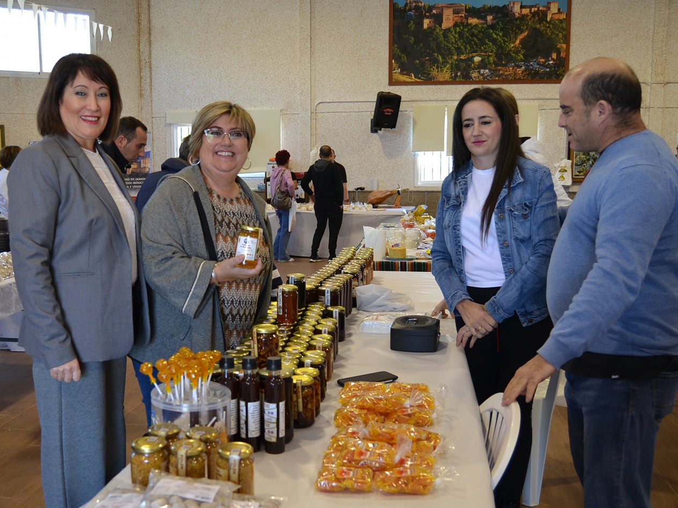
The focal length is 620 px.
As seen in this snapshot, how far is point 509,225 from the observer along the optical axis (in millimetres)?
2164

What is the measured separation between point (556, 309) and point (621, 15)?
11643mm

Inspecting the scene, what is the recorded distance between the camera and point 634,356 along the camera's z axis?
5.40 ft

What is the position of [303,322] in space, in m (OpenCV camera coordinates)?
(-0.12, 0.23, 2.09)

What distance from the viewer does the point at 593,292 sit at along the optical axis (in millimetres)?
1513

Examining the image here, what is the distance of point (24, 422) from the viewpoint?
3587 millimetres

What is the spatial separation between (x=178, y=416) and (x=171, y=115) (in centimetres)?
1194

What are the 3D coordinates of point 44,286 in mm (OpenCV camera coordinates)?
(-818, 89, 1700)

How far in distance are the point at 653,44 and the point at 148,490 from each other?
12696 millimetres

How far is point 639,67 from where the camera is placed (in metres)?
11.5

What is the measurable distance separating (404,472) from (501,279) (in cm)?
107

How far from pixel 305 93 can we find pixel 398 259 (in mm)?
8578

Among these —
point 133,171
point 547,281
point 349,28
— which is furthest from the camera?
point 349,28

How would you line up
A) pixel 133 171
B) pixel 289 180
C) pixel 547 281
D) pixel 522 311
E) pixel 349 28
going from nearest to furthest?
pixel 547 281, pixel 522 311, pixel 133 171, pixel 289 180, pixel 349 28

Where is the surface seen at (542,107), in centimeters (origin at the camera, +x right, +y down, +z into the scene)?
(382, -275, 1179)

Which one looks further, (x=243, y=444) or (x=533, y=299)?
(x=533, y=299)

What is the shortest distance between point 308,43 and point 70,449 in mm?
11208

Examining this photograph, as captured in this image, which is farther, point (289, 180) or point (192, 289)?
point (289, 180)

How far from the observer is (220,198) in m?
2.14

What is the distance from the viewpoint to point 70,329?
1.78 metres

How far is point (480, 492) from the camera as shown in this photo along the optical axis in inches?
51.2

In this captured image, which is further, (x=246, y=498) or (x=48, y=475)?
(x=48, y=475)

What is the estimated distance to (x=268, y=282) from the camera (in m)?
2.34
